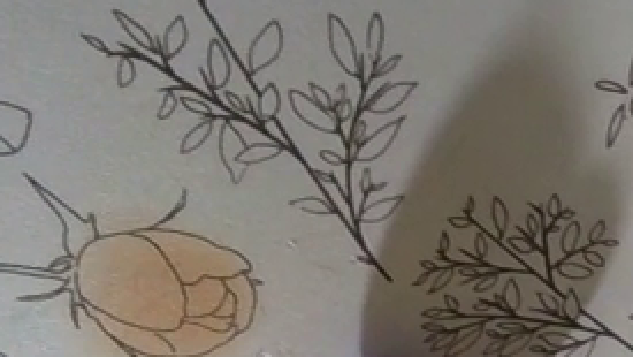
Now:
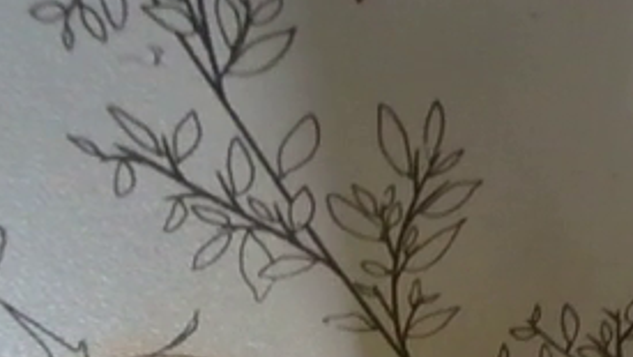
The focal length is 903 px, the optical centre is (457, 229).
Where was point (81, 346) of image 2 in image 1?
[90, 218]
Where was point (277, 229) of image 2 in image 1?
[249, 119]
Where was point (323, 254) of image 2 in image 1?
[288, 143]
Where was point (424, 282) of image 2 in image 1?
[373, 171]
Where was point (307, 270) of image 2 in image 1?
[275, 157]
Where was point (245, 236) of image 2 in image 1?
[223, 124]
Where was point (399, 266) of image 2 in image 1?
[351, 155]
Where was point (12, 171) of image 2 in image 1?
[37, 63]
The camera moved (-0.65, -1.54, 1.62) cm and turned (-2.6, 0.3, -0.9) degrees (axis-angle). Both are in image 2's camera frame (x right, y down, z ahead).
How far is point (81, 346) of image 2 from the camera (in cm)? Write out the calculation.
Same point in image 1: (90, 218)
Lens distortion: small
With the camera's turn undone = (90, 218) rotated by (2.6, -0.3, 0.9) degrees = (84, 171)
Disparity in y = 171 - 346 = -175 px
Pixels from centre = 171 - 229 = -58 px
Depth = (focal length * move down - pixels from centre * move ahead) / disparity = (903 * (-1.54) - (-58) * 1.62) / (-175) = (-1390.62 - (-93.96)) / (-175) = -1296.66 / (-175) = 7.4 cm
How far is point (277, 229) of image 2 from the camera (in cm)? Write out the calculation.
Same point in image 1: (249, 119)
Lens distortion: small
With the camera's turn undone = (249, 119) rotated by (2.6, -0.3, 0.9) degrees = (245, 74)
Disparity in y = 74 - 229 = -155 px
Pixels from centre = 74 - 229 = -155 px
Depth = (focal length * move down - pixels from centre * move ahead) / disparity = (903 * (-1.54) - (-155) * 1.62) / (-155) = (-1390.62 - (-251.1)) / (-155) = -1139.52 / (-155) = 7.4 cm
